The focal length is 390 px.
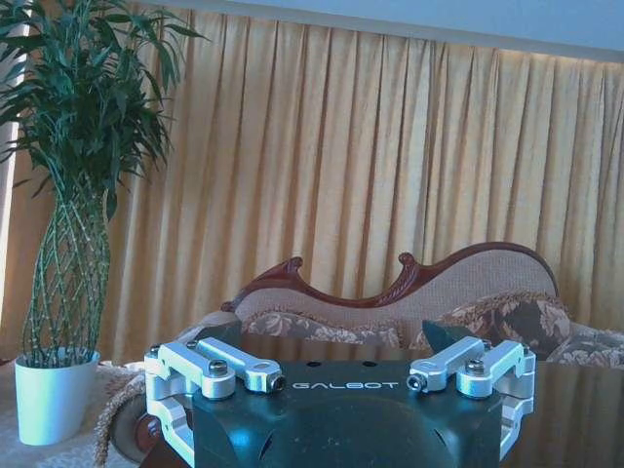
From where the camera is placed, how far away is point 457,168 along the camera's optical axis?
2.505 m

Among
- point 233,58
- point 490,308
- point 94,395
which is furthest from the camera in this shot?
point 233,58

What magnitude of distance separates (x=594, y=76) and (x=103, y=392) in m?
3.608

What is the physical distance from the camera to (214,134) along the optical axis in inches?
94.05

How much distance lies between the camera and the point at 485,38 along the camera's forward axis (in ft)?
7.801

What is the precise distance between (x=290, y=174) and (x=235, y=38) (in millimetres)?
912

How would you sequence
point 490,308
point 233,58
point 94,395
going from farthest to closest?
point 233,58
point 94,395
point 490,308

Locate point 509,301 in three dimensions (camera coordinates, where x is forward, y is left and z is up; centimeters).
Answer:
(167.6, -86.1, -27.8)

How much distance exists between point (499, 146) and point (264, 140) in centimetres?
152.2

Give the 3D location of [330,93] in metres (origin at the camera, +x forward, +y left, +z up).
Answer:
(2.421, -0.107, 0.918)

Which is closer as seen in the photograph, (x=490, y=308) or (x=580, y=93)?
(x=490, y=308)

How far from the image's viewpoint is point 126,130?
1700 mm

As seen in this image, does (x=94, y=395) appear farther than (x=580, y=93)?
No

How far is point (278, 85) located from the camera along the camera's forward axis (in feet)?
7.897

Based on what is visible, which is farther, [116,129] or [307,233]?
[307,233]

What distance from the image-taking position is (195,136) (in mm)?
2381

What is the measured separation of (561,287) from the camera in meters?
2.486

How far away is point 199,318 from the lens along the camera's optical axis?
2.405 m

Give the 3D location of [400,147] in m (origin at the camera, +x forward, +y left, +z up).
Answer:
(2.419, -0.549, 0.572)

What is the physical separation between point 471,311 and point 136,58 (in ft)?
6.414

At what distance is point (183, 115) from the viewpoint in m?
2.374

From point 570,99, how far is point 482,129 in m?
0.626

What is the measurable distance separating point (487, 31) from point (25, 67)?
2305 millimetres
